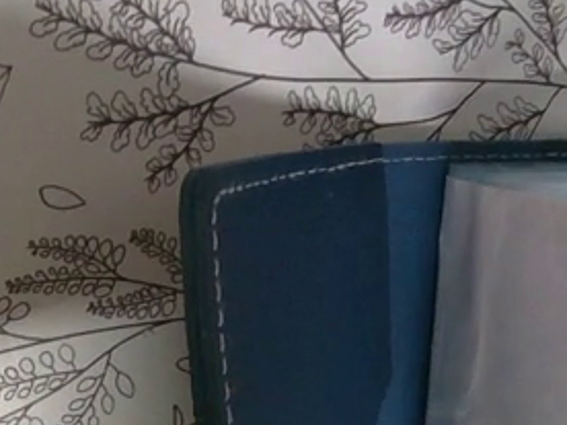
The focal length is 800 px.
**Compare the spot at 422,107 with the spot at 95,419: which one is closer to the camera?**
The spot at 95,419.

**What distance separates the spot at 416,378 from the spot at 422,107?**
That's roughly 50 mm.

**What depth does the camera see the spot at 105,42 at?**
About 116 mm.

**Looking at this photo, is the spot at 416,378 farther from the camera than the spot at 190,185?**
Yes.

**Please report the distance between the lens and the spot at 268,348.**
131 mm, roughly.

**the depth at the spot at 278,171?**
Close to 128 mm.

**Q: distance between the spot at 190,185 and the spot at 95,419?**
It's about 41 mm.

